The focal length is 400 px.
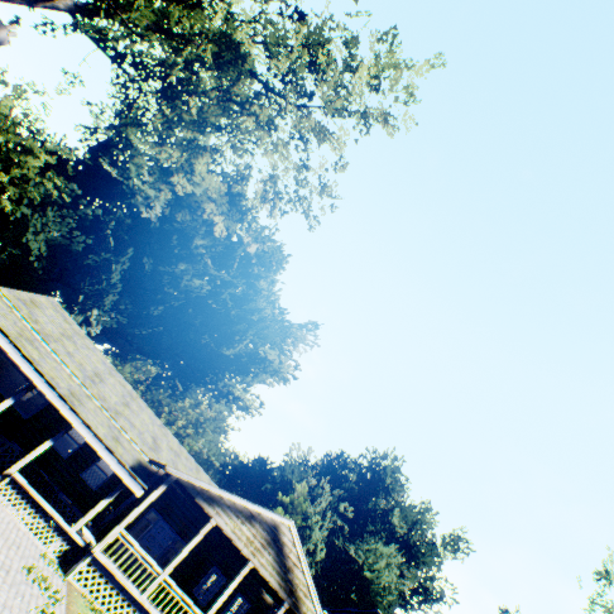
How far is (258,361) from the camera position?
48.9 metres

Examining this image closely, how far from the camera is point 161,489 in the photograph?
1594cm

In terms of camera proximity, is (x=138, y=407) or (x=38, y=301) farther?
(x=138, y=407)

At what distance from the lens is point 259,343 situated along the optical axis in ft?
155

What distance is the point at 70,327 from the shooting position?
23267mm

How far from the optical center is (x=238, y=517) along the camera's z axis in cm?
1700

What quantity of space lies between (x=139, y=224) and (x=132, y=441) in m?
34.6

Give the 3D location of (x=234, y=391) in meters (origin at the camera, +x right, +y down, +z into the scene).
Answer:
(-9.01, 10.69, 51.00)

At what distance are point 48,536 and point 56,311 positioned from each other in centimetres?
1252

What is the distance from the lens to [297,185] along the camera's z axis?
74.5 feet

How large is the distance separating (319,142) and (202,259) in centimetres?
3766

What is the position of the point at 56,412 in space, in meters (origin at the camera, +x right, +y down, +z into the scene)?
(-11.57, 4.94, 19.18)

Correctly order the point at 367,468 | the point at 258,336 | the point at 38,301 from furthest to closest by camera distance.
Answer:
the point at 367,468 → the point at 258,336 → the point at 38,301

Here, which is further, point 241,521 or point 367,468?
point 367,468

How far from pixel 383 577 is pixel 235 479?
77.5ft

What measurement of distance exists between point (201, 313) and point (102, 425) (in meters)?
37.5

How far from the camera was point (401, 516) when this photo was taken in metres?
49.7

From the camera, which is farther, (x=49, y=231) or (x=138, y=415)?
(x=49, y=231)

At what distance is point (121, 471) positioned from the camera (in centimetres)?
1542

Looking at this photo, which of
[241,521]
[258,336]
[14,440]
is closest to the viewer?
[241,521]

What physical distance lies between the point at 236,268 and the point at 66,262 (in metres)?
17.8

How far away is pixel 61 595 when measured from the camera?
12016 millimetres

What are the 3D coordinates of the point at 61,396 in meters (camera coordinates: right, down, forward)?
(-8.92, 3.29, 15.11)
